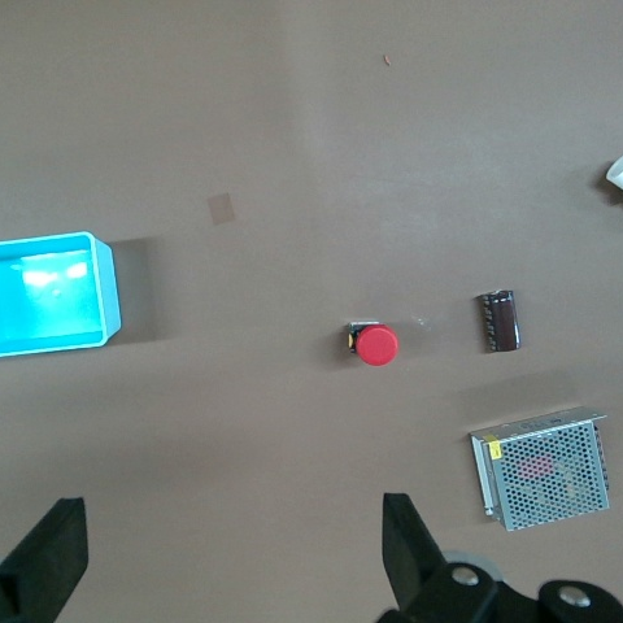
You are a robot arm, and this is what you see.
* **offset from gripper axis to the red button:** 11.0 cm to the right; 1.0 cm up
